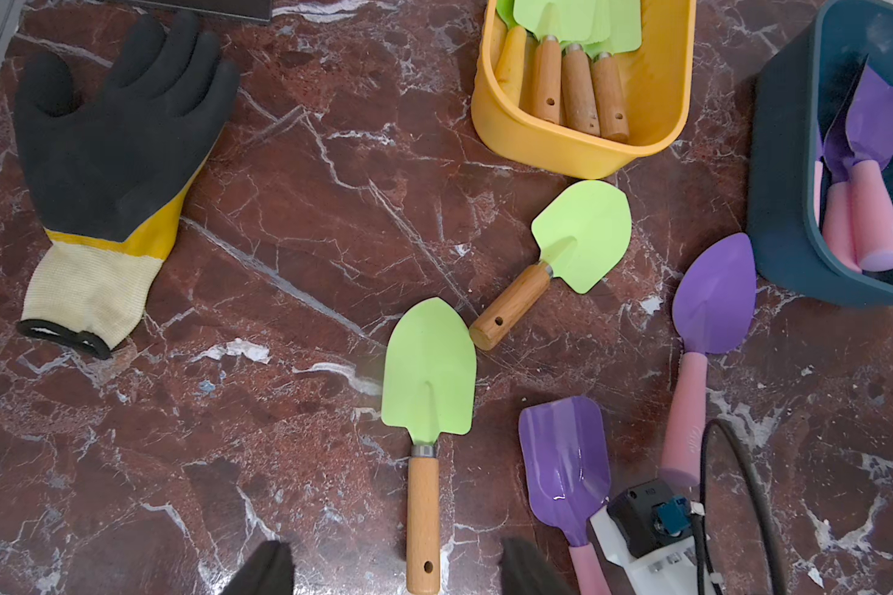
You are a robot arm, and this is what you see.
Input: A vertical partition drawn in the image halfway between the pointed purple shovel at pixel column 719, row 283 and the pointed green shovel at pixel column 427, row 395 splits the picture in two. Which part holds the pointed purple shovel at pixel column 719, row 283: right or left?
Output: Right.
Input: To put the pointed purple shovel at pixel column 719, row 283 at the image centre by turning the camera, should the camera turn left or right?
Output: Right.
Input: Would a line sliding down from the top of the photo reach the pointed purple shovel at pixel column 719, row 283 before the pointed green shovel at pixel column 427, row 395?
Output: Yes.
